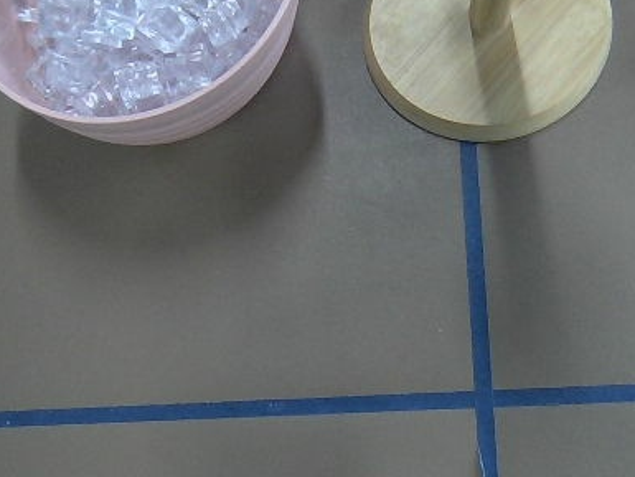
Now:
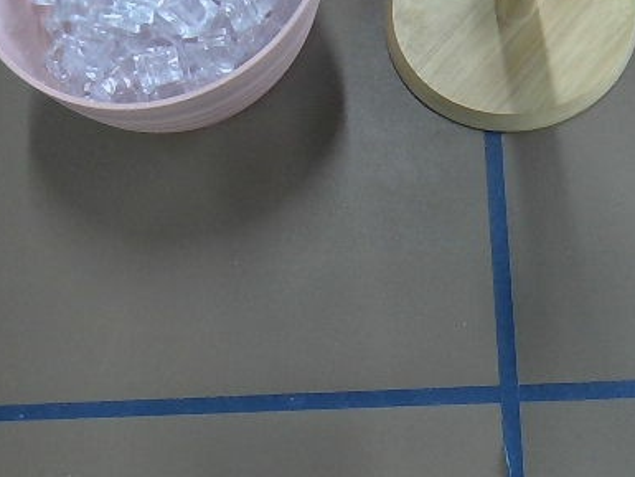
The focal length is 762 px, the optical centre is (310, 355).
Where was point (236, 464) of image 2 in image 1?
[216, 469]
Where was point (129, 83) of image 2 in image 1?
[110, 97]
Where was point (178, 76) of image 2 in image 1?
[159, 90]
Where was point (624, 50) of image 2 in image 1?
[596, 61]
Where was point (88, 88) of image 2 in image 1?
[70, 102]
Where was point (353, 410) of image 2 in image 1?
[331, 415]
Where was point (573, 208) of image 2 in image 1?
[546, 217]
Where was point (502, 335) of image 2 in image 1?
[476, 342]
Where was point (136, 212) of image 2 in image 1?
[120, 222]
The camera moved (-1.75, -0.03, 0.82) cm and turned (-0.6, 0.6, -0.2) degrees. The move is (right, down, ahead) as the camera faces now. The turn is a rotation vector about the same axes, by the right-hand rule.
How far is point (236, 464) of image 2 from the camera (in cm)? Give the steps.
Match in image 1: (216, 469)
Lens distortion: small
Corrected for the turn = (216, 469) rotated by (0.6, -0.6, 0.2) degrees = (208, 461)
Disparity in x = 208 - 236 = -28 px
Pixels from centre = 208 - 310 = -102 px
Depth = (focal length × move right - pixels from centre × move ahead) / disparity = (762 × (-1.75) - (-102) × 0.82) / (-28) = (-1333.5 - (-83.64)) / (-28) = -1249.86 / (-28) = 44.6 cm
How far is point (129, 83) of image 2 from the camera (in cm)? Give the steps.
Match in image 1: (110, 97)
Lens distortion: small
Corrected for the turn = (110, 97) rotated by (0.6, -0.6, 0.2) degrees = (102, 87)
Disparity in x = 102 - 129 = -27 px
Pixels from centre = 102 - 310 = -208 px
Depth = (focal length × move right - pixels from centre × move ahead) / disparity = (762 × (-1.75) - (-208) × 0.82) / (-27) = (-1333.5 - (-170.56)) / (-27) = -1162.94 / (-27) = 43.1 cm
